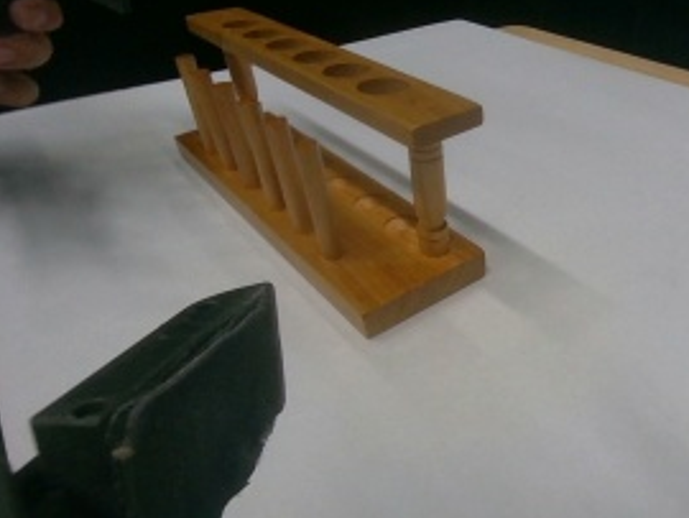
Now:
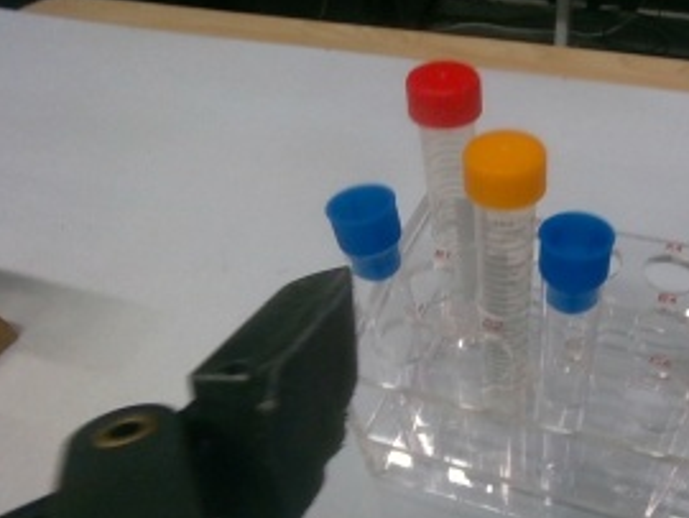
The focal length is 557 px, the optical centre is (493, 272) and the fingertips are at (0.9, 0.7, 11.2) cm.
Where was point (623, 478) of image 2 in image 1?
out of view
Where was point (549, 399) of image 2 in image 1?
out of view
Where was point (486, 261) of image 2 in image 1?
out of view
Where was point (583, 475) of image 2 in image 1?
out of view
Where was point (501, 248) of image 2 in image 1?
out of view
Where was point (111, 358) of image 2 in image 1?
[563, 326]
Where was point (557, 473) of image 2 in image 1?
out of view
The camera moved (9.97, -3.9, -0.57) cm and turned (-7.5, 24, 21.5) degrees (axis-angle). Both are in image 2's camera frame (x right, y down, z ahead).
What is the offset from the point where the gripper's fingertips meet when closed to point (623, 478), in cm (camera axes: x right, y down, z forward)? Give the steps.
Match in image 1: out of view, so can't triangulate
Depth ≈ 18.2 cm
Right of the camera = (x − centre x) × depth / focal length = (623 − 493) × 18.2 / 557 = 4.2 cm
Down from the camera = (y − centre y) × depth / focal length = (478 − 272) × 18.2 / 557 = 6.7 cm
Offset = (right, down, depth) − fingertips = (4.2, 6.7, 18.2) − (0.9, 0.7, 11.2) = (3.3, 6.0, 7.0) cm
Would the fingertips close on that exact spot? no
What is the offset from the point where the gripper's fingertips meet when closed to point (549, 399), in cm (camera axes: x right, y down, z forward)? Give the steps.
Match in image 1: out of view, so can't triangulate
Depth ≈ 16.0 cm
Right of the camera = (x − centre x) × depth / focal length = (549 − 493) × 16.0 / 557 = 1.6 cm
Down from the camera = (y − centre y) × depth / focal length = (399 − 272) × 16.0 / 557 = 3.6 cm
Offset = (right, down, depth) − fingertips = (1.6, 3.6, 16.0) − (0.9, 0.7, 11.2) = (0.7, 2.9, 4.8) cm
Would the fingertips close on that exact spot? no
